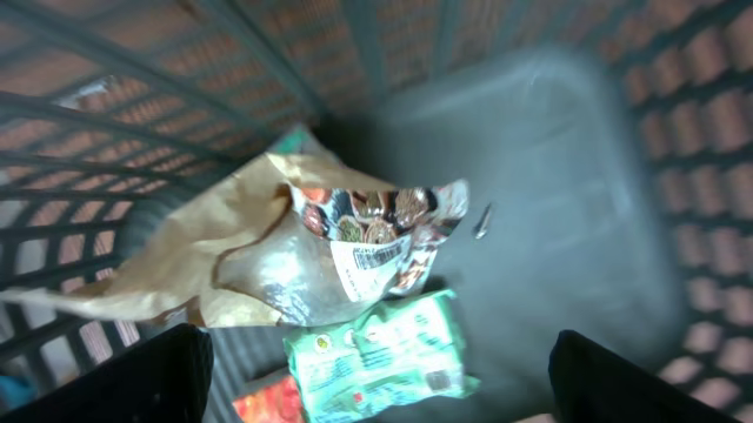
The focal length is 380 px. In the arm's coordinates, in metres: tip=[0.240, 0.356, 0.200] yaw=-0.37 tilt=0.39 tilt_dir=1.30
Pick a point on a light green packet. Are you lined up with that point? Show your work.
Light green packet: pixel (378, 362)
Where the gripper would land: (383, 270)
Error right in the picture ~ -0.004 m
Error up in the picture ~ -0.073 m
Picture right, in the arm's axes = (cos(yaw), sin(yaw)) = (cos(-0.37), sin(-0.37)) = (0.932, -0.362)
Picture up, in the arm's axes = (-sin(yaw), cos(yaw)) = (0.362, 0.932)
Move = error right * picture right + error up * picture up = -0.004 * (0.932, -0.362) + (-0.073) * (0.362, 0.932) = (-0.030, -0.067) m
Target = tip + move = (0.240, 0.356) + (-0.030, -0.067) = (0.210, 0.289) m
Length of the move = sqrt((-0.030)**2 + (-0.067)**2) = 0.073 m
Lined up (within 0.02 m)? 0.073 >= 0.02, so no
